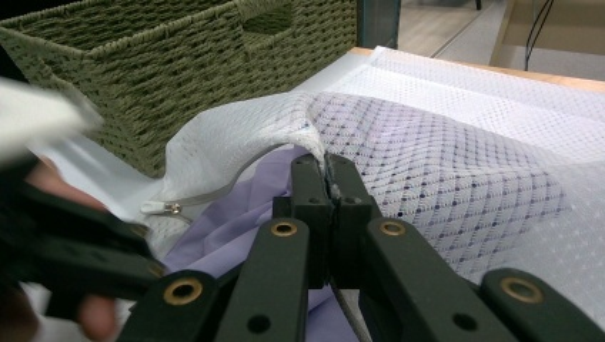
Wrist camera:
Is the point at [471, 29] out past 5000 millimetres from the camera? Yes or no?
no

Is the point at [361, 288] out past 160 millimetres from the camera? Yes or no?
no

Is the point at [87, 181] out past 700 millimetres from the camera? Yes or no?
no

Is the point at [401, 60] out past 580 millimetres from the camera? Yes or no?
no

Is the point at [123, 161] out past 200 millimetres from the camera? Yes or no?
yes

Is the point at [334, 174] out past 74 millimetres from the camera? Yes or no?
yes

